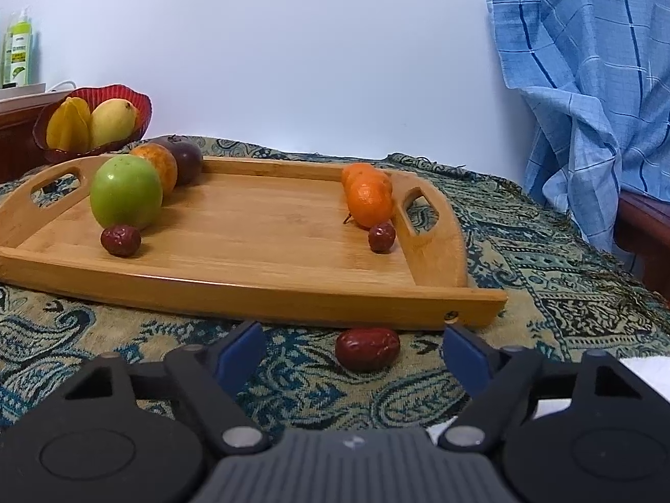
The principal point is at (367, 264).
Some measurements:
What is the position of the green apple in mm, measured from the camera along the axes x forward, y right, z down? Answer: 229, -162, -31
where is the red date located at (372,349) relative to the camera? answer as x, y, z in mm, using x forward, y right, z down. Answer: 175, 7, 54
